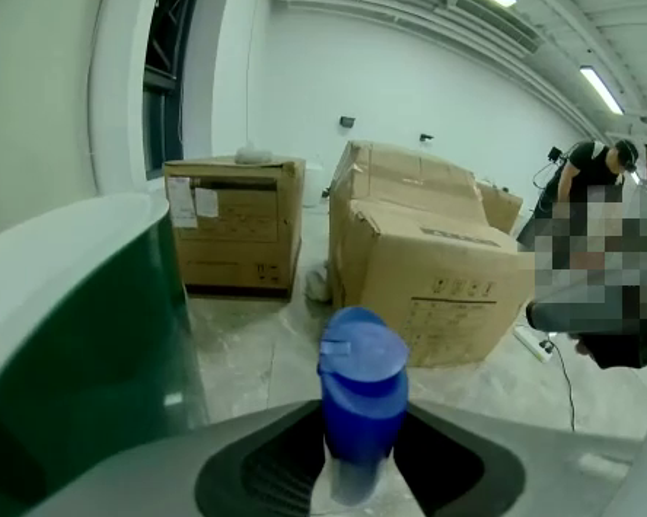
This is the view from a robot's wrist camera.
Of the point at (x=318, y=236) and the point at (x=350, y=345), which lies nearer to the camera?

The point at (x=350, y=345)

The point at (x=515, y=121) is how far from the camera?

Roughly 234.9 centimeters

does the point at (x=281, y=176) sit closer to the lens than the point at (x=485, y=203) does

Yes

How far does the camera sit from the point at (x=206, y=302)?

Roughly 85.0 centimeters

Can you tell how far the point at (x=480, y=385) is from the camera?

Roughly 55.0 centimeters

